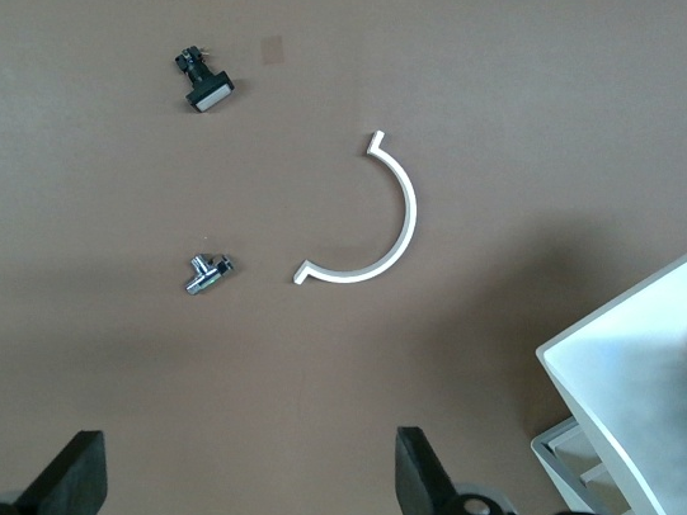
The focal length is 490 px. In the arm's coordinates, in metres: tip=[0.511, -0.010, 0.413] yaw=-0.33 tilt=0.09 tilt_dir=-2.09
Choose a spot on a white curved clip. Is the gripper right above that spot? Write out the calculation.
White curved clip: pixel (307, 268)
Going straight down, the gripper lands at: (281, 245)
Offset right in the image ~ 0.031 m
Offset up in the image ~ -0.025 m
Image right, in the arm's axes = (cos(yaw), sin(yaw)) = (cos(-0.33), sin(-0.33)) = (0.946, -0.324)
Image up, in the arm's axes = (-sin(yaw), cos(yaw)) = (0.324, 0.946)
Move = offset right * image right + offset up * image up = 0.031 * (0.946, -0.324) + (-0.025) * (0.324, 0.946) = (0.021, -0.034) m
Goal = tip + move = (0.511, -0.010) + (0.021, -0.034) = (0.532, -0.044) m
Distance to move = sqrt(0.021**2 + (-0.034)**2) = 0.040 m
Lined up (within 0.02 m)? 0.040 >= 0.02, so no
